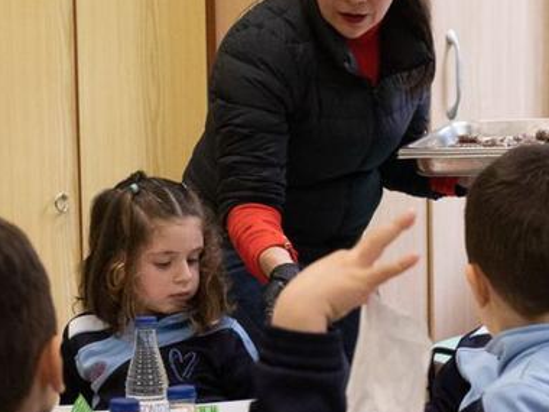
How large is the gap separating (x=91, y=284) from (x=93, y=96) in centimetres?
128

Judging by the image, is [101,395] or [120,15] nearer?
[101,395]

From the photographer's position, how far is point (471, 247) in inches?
63.6

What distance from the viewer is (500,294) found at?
1592 millimetres

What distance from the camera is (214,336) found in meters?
2.55

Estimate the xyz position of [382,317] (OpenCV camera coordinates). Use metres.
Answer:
(0.10, 0.11, 1.25)

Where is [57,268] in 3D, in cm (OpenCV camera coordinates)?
(-62, 18, 369)

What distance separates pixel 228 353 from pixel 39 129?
135cm

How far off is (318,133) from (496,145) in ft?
1.11

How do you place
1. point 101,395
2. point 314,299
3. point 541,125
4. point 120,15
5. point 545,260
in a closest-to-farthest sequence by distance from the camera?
1. point 314,299
2. point 545,260
3. point 101,395
4. point 541,125
5. point 120,15

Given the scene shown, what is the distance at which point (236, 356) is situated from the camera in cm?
254

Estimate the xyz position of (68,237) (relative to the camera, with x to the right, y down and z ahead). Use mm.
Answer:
(-589, 91, 3704)

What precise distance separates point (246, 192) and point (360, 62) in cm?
39

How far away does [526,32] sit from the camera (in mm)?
4417

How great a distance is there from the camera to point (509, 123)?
10.1 feet

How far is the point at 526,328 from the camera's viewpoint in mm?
1537

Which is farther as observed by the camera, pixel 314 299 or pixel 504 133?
pixel 504 133

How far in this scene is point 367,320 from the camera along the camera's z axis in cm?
125

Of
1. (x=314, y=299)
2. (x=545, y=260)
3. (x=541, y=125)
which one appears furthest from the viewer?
(x=541, y=125)

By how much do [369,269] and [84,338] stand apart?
149 centimetres

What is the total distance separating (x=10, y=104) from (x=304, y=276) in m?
2.61

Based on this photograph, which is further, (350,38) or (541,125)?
(541,125)

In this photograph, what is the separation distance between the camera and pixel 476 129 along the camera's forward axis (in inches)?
123
